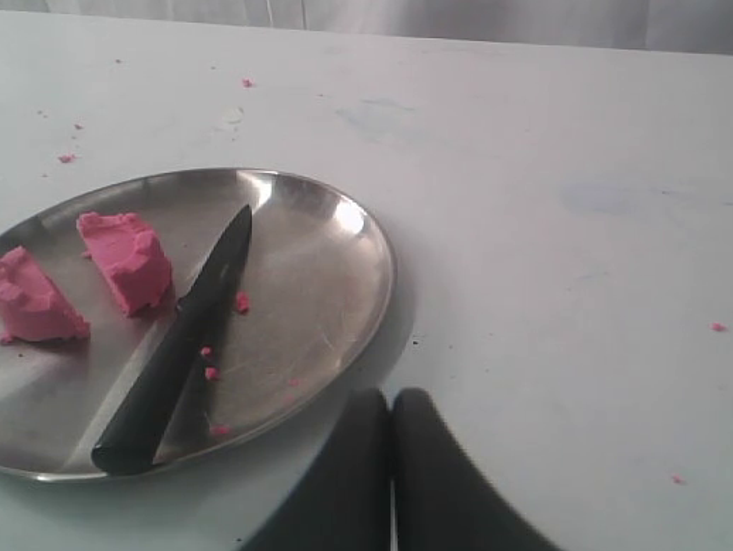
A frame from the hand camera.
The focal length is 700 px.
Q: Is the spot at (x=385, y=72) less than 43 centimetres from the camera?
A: Nope.
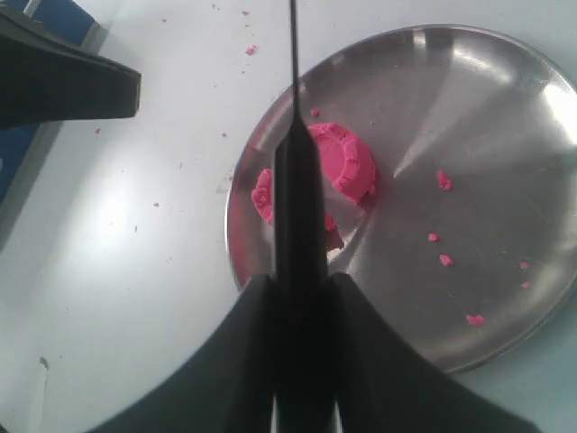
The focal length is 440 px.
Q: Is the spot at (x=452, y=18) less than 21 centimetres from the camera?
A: Nope.
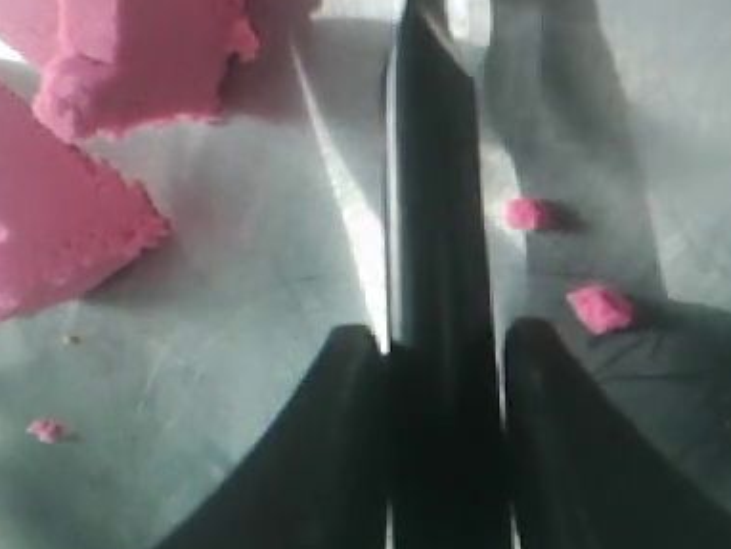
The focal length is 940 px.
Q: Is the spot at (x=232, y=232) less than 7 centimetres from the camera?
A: Nope.
